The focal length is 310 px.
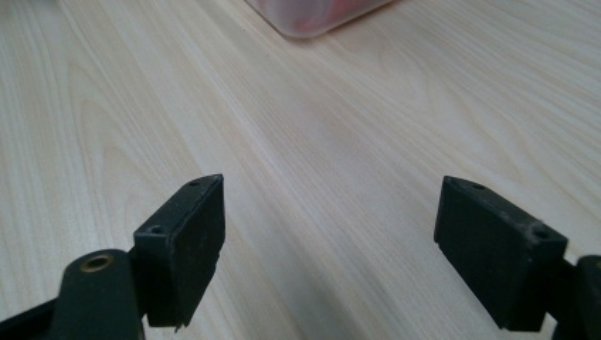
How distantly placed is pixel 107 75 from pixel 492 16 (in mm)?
276

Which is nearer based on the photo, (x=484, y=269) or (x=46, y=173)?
(x=484, y=269)

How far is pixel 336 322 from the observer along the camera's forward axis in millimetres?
124

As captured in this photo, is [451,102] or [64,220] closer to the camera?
[64,220]

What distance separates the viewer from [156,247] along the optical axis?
0.208 feet

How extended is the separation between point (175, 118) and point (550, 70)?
23.9 centimetres

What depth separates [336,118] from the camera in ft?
0.588

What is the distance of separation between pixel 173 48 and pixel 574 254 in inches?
10.03

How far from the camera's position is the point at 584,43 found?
0.690 ft

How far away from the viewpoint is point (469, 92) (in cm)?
18.8

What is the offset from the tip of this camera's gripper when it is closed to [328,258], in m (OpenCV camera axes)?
(0.004, 0.033, 0.025)

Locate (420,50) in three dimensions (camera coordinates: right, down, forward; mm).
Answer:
(82, -82, 209)

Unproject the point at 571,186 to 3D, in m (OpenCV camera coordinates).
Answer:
(0.138, 0.008, 0.155)

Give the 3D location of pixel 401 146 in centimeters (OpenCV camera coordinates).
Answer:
(5.6, -1.3, 16.9)

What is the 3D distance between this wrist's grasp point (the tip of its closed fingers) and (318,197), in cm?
4.2

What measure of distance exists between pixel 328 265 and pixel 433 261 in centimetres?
4.7

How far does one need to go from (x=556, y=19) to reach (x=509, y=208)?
236 millimetres

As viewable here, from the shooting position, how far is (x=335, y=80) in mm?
195

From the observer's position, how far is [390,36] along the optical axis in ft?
0.711

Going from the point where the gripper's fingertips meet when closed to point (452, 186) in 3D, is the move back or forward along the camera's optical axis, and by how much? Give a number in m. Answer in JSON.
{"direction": "back", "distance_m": 0.025}

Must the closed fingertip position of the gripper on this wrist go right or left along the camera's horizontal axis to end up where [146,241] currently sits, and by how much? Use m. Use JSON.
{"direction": "left", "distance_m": 0.040}

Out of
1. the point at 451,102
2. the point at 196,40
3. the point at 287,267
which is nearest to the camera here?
the point at 287,267

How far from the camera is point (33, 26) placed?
8.84 inches

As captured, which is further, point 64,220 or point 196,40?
point 196,40

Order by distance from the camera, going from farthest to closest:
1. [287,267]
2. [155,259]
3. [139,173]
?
[139,173], [287,267], [155,259]

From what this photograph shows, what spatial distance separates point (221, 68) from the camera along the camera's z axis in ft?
0.664

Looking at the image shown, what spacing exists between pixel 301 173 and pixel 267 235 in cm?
3.7
